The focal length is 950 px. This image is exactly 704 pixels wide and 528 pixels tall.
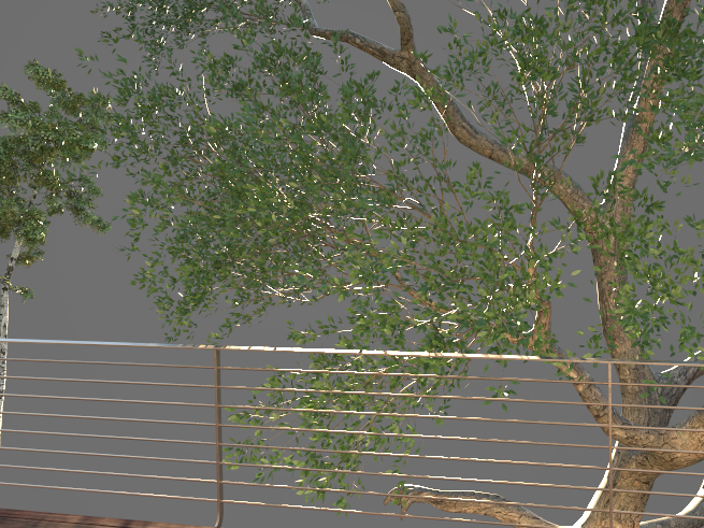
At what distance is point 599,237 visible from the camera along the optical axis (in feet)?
21.5

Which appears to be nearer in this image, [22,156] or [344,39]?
[344,39]

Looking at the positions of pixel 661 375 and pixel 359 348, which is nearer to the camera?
pixel 359 348

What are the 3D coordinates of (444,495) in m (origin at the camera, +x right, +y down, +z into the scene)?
(1.15, 2.87, 11.94)

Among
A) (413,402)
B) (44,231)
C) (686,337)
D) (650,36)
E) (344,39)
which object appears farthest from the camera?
(44,231)

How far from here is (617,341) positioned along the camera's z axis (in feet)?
37.6

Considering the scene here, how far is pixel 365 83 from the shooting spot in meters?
8.94

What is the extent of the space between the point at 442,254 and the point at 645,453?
464 cm

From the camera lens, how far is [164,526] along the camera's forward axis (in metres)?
4.17

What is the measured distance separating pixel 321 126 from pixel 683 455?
18.5ft

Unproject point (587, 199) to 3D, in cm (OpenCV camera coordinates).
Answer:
(288, -79, 1147)

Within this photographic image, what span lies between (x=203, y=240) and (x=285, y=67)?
80.1 inches

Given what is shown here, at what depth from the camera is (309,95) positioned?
297 inches

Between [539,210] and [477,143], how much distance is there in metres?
3.36

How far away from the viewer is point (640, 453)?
10832 millimetres

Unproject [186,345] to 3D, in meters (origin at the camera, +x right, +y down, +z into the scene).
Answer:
(-0.72, 0.35, 4.20)

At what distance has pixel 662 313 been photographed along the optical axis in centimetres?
635

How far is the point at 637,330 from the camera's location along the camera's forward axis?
672 centimetres

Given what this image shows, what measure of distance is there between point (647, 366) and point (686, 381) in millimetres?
545

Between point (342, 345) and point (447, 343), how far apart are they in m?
0.74

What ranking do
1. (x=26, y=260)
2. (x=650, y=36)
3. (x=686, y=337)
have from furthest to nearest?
(x=26, y=260)
(x=650, y=36)
(x=686, y=337)

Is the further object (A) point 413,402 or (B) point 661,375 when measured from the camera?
(B) point 661,375

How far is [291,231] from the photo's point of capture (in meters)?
9.68
